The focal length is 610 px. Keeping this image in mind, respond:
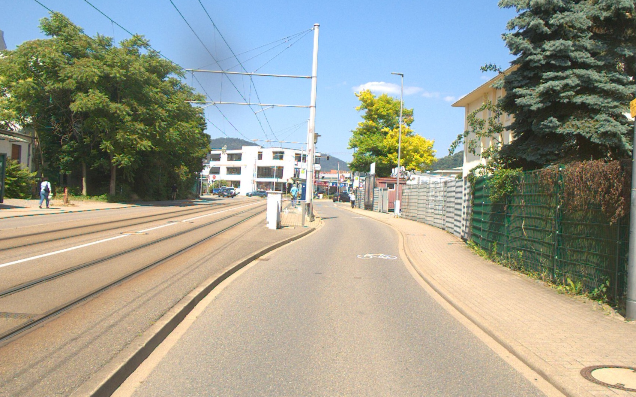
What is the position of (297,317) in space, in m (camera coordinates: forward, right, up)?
(7.45, -0.25, -1.40)

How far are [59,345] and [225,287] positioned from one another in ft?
13.8

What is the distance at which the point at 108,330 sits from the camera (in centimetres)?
581

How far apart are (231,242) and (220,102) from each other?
18103 millimetres

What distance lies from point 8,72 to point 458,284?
138 ft

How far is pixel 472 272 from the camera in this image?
37.4 feet

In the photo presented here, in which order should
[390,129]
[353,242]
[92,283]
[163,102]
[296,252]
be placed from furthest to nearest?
[390,129] → [163,102] → [353,242] → [296,252] → [92,283]

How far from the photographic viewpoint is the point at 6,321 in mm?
6107

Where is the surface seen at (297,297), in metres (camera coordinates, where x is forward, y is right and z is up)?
(8.74, -0.29, -1.36)

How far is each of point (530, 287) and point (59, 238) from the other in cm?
1118

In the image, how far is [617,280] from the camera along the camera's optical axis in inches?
324

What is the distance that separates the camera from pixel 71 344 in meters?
5.36

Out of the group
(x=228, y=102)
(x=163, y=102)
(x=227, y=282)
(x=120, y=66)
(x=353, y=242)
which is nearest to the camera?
(x=227, y=282)

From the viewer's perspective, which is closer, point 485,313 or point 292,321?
point 292,321

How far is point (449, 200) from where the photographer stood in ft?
83.9

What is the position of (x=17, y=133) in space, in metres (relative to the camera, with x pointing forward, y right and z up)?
(41.05, -20.28, 4.18)

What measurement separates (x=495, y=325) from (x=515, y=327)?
0.24 metres

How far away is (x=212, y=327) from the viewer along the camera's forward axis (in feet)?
22.1

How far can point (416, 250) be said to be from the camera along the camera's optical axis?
52.4 feet

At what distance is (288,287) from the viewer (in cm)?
972

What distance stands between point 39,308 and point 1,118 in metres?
40.5

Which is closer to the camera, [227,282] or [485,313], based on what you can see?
[485,313]

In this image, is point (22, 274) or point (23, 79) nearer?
point (22, 274)
